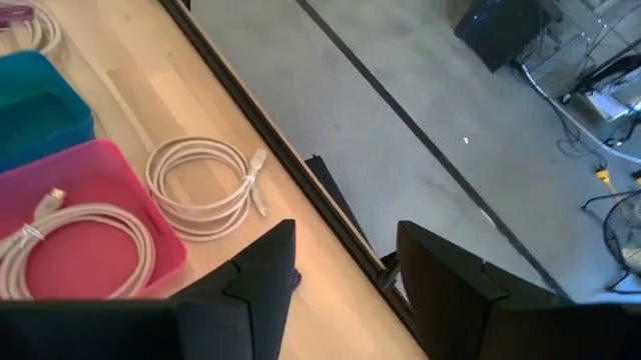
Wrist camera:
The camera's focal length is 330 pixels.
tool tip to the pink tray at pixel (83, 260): 40.0 centimeters
